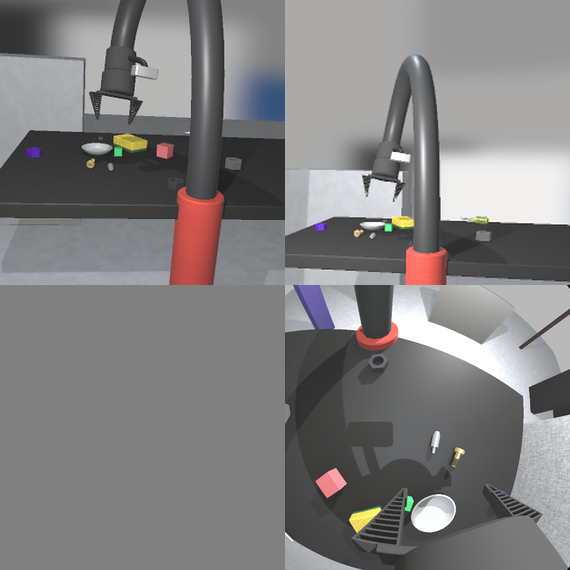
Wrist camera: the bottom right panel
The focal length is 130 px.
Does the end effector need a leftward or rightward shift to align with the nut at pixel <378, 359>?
Left

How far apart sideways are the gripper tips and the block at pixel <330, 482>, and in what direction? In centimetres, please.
15.6 centimetres to the left

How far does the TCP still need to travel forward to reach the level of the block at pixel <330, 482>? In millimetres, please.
37 millimetres

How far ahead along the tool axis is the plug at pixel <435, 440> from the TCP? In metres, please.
0.104 metres

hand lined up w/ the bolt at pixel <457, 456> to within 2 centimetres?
Nope

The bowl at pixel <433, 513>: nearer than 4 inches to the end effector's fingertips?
Nope

